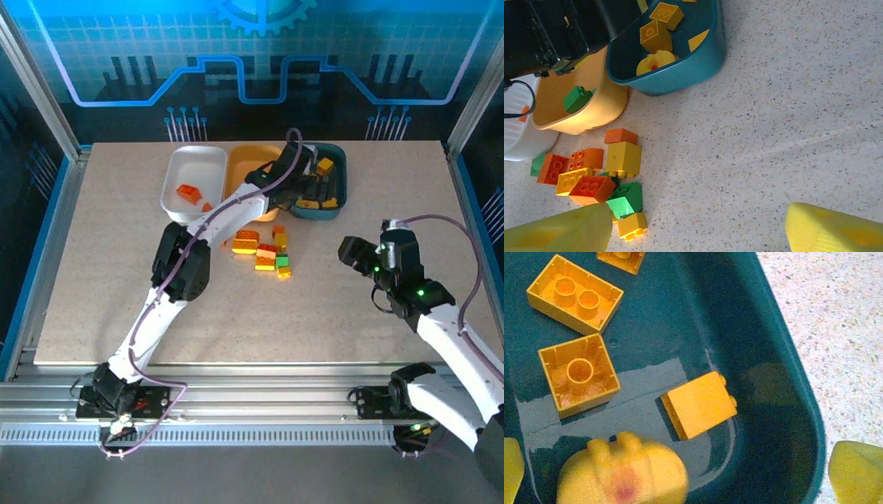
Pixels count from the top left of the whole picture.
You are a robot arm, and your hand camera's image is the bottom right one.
[request] To get my fingers lined up with the teal container at (791,390), which way and how far do I move sideways?
[reply] 2.5 in to the right
[request] The teal container at (791,390): how far in front of the fingers, along the direction the hand points?
[reply] around 2.9 in
[request] Please estimate how far the rounded yellow lego at (624,486) lies ahead of the gripper tips along its pointing axis.
[reply] around 1.4 in
[request] In the tool frame, what's the up/down move from the current aim to the rounded yellow lego at (624,486)?
[reply] 2.3 in down
[request] If the gripper were to line up with the rounded yellow lego at (624,486), would it shift left or right?
[reply] left
